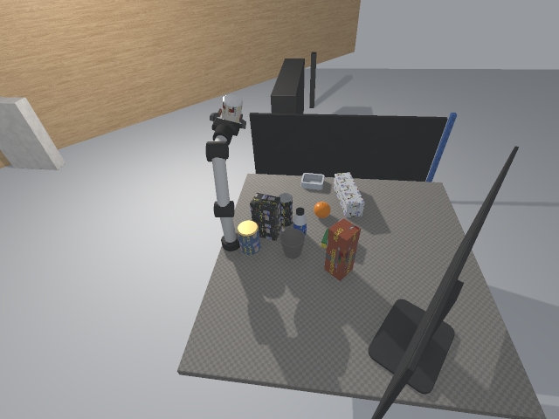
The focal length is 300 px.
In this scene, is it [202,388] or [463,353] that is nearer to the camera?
[463,353]

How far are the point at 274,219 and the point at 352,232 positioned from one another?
29.0 centimetres

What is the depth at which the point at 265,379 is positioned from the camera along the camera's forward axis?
2.541 ft

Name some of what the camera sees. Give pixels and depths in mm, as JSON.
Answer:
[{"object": "can", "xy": [286, 209], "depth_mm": 1113}, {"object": "monitor", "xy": [410, 316], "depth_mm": 876}]

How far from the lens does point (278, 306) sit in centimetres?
92.5

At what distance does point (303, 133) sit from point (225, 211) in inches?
28.10

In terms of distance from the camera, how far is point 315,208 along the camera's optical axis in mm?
1183

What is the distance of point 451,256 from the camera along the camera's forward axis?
1.04m

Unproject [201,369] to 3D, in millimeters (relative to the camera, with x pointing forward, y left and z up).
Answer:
(798, 208, -426)

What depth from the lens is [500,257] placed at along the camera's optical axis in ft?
6.64

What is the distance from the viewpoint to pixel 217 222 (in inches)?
93.44

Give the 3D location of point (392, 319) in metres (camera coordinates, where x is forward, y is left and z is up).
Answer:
(0.870, -0.328, -0.320)

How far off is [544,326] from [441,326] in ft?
4.38

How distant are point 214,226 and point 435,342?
1798 mm

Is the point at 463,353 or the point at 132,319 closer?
the point at 463,353

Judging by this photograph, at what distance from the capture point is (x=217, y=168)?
92.4 cm

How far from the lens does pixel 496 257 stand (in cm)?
202.4

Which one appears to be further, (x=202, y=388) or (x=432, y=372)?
(x=202, y=388)
